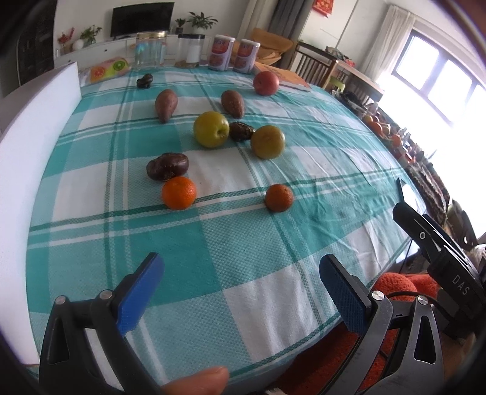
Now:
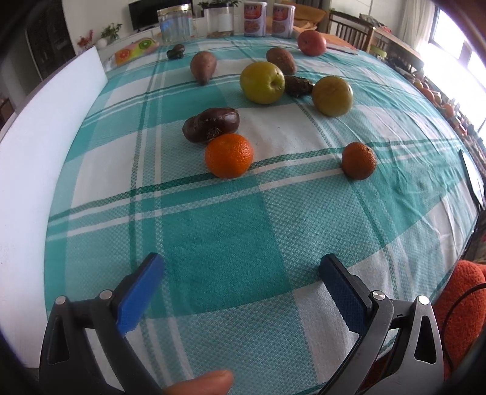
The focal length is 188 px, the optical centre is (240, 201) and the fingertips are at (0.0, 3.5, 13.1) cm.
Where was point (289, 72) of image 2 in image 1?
[236, 117]
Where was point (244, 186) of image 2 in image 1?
[189, 215]
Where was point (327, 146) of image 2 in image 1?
[256, 186]
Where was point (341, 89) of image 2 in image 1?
[275, 138]
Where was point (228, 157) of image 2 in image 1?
[178, 195]
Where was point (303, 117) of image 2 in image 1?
[240, 160]
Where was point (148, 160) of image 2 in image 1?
[118, 189]
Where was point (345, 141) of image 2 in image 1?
[272, 181]
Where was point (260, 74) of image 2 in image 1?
[209, 124]
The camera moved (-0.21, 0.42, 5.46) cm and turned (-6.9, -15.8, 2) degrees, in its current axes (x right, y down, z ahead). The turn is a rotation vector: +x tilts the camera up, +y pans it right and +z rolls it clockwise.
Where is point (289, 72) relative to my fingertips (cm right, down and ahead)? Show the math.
Match in image 1: (236, 117)
Lens distortion: too large to triangulate
Depth by eye ≈ 21.7 cm
Right of the camera ≈ 7.0 cm
Down from the camera ≈ -18.4 cm
Offset = (right, down, depth) - fingertips = (7.0, -18.4, 21.7) - (0.0, 3.5, 13.1) = (7.0, -21.9, 8.6) cm
Between the fingers? no
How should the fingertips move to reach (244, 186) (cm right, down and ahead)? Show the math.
Match in image 1: (189, 215)
Lens distortion: small
Without the rotation = (189, 215) rotated by (6.9, 15.8, -2) degrees = (242, 193)
Shift in y = 193 - 186 = 7 px, too small to triangulate
Depth by eye ≈ 13.8 cm
Right of the camera = (x - centre x) × depth / focal length = (244 - 240) × 13.8 / 188 = 0.3 cm
Down from the camera = (y - centre y) × depth / focal length = (186 - 201) × 13.8 / 188 = -1.1 cm
Offset = (right, down, depth) - fingertips = (0.3, -1.1, 13.8) - (0.0, 3.5, 13.1) = (0.3, -4.6, 0.7) cm
Between the fingers? no
